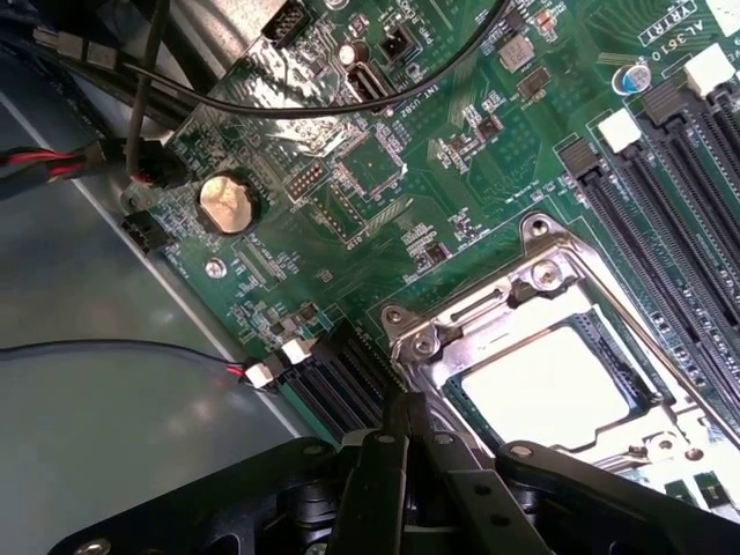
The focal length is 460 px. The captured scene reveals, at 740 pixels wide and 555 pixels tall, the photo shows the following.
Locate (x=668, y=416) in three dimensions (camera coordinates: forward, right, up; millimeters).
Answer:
(143, 95, -43)

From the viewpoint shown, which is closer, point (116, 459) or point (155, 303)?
point (116, 459)

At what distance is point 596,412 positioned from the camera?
0.148 metres

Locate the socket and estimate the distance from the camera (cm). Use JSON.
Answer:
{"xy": [545, 347], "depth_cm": 14.4}

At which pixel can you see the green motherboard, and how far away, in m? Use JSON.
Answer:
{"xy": [347, 161], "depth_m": 0.146}

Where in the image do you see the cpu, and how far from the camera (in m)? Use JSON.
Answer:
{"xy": [545, 387], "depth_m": 0.149}

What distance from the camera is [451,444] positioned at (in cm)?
10.9

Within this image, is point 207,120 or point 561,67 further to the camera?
point 207,120

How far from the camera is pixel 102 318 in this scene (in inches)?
5.84

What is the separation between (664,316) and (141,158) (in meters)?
0.166

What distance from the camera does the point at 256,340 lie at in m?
0.184

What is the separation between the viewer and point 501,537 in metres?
0.071

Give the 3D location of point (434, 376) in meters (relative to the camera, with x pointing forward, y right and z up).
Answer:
(0.158, 0.023, -0.032)

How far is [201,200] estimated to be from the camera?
6.26 inches

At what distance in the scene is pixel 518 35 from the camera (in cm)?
11.8

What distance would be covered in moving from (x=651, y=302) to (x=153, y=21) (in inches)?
6.66

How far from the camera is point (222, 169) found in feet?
0.519

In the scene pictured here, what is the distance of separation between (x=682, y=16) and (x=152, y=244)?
6.87 inches

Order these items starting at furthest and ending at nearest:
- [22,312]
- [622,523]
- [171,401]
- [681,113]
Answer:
[171,401] > [22,312] > [681,113] > [622,523]

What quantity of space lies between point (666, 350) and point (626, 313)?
2.8 centimetres
